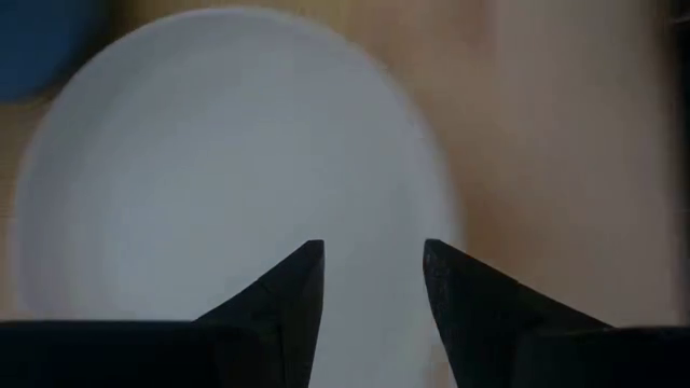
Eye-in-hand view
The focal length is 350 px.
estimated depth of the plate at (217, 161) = 0.16 m
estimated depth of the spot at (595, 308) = 0.13 m
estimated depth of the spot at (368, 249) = 0.15 m
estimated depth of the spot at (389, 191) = 0.15 m
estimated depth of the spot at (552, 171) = 0.13 m
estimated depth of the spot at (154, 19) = 0.16 m
